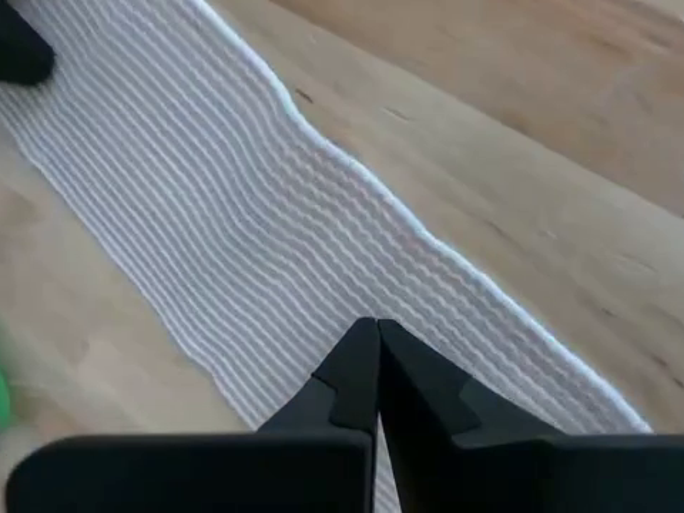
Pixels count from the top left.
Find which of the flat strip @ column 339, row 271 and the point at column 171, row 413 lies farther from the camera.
point at column 171, row 413
